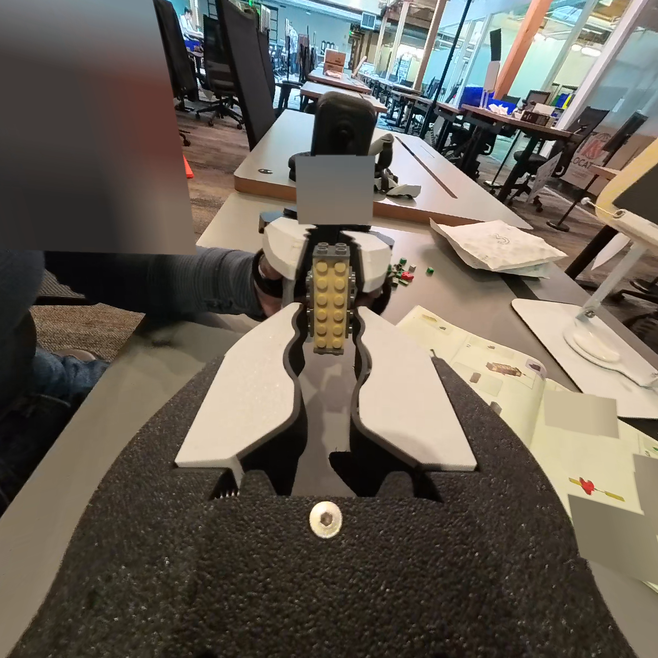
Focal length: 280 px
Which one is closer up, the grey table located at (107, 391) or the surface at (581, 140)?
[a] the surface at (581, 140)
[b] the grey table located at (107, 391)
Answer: [b]
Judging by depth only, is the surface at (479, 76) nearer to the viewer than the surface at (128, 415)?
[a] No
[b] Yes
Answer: [a]
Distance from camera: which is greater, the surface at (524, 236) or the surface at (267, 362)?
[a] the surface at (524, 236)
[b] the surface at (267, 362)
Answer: [a]
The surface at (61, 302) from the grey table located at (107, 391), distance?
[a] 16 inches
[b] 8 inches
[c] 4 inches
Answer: [b]
